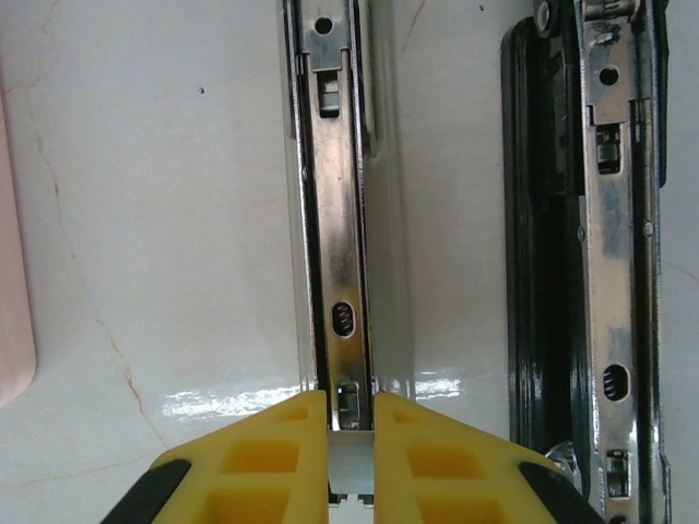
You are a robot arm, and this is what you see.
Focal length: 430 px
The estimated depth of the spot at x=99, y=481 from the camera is 16.2 centimeters.
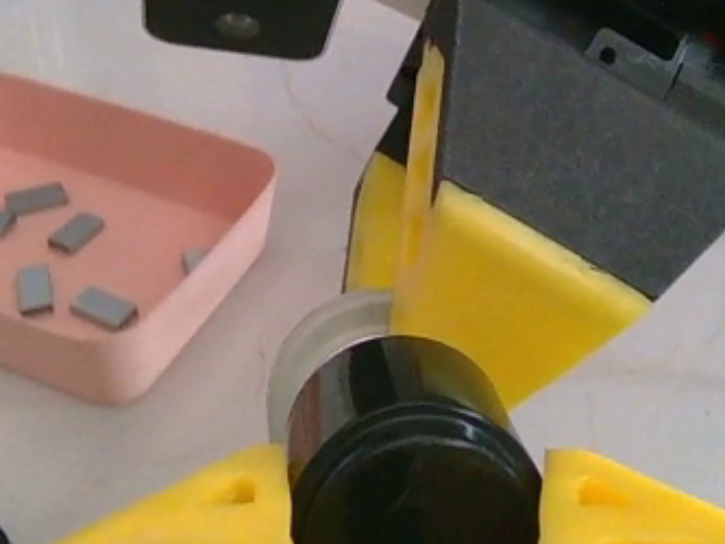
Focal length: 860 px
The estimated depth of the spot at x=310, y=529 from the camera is 7.8 centimeters.
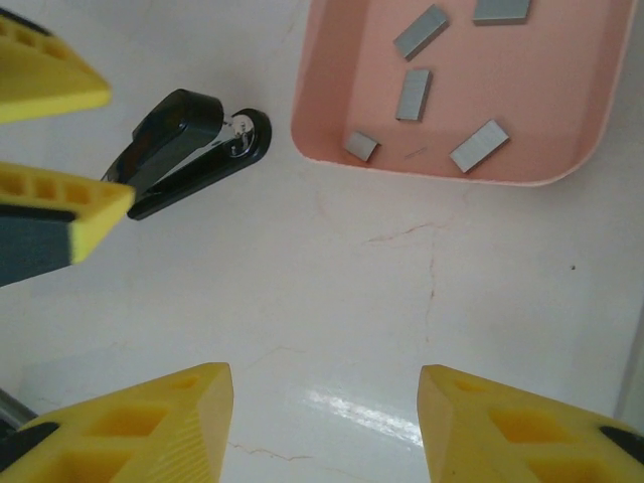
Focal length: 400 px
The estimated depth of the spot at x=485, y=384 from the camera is 7.8 centimeters.
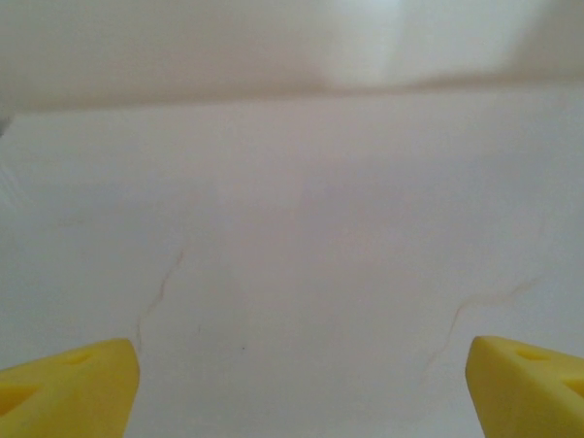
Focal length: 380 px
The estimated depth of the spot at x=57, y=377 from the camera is 7.2 centimeters.
